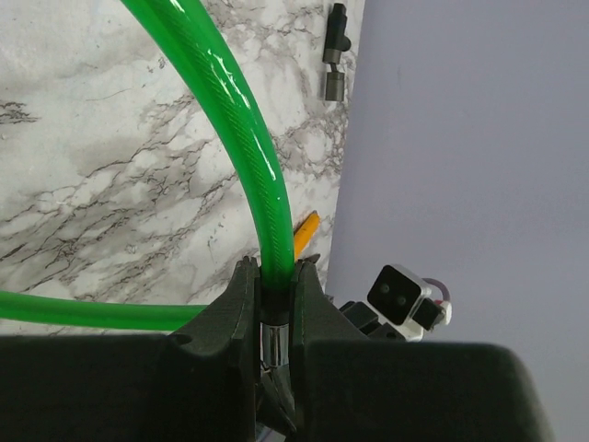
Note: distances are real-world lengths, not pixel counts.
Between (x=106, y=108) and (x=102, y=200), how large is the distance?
0.06m

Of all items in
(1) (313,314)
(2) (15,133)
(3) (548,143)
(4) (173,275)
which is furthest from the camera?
(3) (548,143)

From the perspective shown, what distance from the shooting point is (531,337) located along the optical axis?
669mm

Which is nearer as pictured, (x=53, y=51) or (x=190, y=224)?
(x=53, y=51)

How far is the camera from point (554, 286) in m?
0.63

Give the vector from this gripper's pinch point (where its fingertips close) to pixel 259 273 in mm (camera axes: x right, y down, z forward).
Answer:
(-7, -2, -24)

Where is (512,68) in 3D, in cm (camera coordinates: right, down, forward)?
(34.5, -25.2, 57.4)

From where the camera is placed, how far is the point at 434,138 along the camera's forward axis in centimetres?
64.9

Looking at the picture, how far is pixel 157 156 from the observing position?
0.29 meters

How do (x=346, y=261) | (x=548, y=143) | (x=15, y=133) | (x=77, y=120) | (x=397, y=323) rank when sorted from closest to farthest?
1. (x=15, y=133)
2. (x=77, y=120)
3. (x=397, y=323)
4. (x=548, y=143)
5. (x=346, y=261)

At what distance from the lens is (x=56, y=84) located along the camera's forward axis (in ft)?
0.68

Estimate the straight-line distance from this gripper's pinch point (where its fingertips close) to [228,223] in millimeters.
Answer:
262

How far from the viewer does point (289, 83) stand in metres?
0.45

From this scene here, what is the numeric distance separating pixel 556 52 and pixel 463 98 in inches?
5.43

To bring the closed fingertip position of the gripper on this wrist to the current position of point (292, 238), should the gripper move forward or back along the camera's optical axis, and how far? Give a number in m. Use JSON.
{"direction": "back", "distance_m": 0.024}

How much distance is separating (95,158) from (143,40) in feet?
0.30

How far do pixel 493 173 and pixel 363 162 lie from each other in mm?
233

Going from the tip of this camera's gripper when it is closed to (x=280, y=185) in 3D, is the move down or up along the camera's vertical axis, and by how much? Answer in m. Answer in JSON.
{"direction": "up", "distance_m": 0.031}

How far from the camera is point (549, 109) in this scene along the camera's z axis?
566 mm

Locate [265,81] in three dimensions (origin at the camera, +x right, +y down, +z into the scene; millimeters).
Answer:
(-36, -161, 402)

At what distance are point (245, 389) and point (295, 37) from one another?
455mm

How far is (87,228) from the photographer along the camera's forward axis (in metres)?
0.25

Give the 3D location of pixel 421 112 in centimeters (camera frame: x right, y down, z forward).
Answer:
(22.4, -20.3, 64.7)

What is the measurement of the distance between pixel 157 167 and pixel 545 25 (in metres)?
0.61

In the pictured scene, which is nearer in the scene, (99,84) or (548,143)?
(99,84)

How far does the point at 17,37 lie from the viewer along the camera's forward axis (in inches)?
7.33
